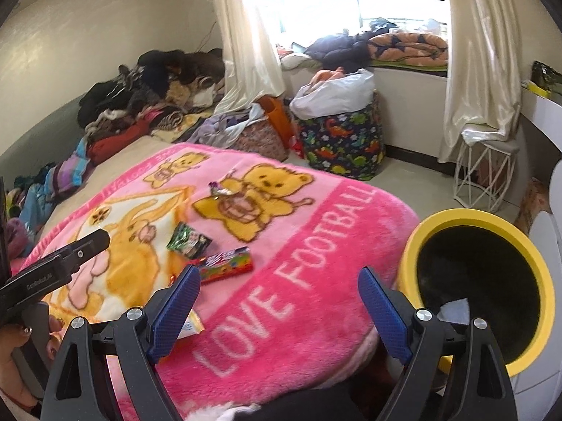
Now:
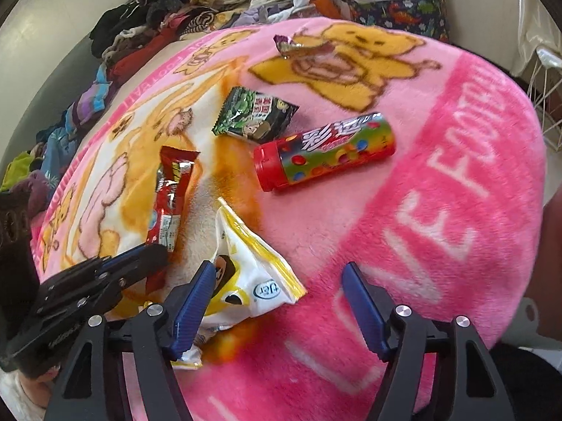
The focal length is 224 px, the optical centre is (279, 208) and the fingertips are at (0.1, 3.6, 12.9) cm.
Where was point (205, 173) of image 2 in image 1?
[161, 270]
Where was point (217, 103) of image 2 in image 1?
[171, 227]
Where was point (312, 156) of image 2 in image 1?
[210, 269]
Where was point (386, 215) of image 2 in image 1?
[243, 296]
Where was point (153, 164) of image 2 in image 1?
[130, 258]
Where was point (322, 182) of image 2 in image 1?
[215, 281]
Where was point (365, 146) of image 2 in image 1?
[235, 265]
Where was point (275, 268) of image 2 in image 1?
[191, 317]
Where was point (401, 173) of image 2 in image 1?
[256, 277]
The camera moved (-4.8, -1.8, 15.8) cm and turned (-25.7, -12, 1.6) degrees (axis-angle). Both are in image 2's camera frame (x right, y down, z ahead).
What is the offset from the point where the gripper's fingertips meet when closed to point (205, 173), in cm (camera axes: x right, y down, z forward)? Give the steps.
Match in image 1: (161, 270)
Lens distortion: too large to triangulate
Depth ≈ 17.5 cm
Right of the camera ≈ -6.1 cm
Down from the camera ≈ -2.9 cm
Offset = (right, down, depth) − fingertips = (-6.1, -2.9, 17.5) − (0.1, 3.6, 12.9) = (-6.2, -6.5, 4.6) cm
Between the fingers? no
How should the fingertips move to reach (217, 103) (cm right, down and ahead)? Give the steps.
Match in image 1: (171, 227)
Lens distortion: too large to triangulate
Depth ≈ 22.4 cm
Right of the camera ≈ -7.0 cm
Down from the camera ≈ -11.7 cm
Offset = (right, down, depth) − fingertips = (-7.0, -11.7, 22.4) − (0.1, 3.6, 12.9) = (-7.1, -15.3, 9.5) cm
Between the fingers? no
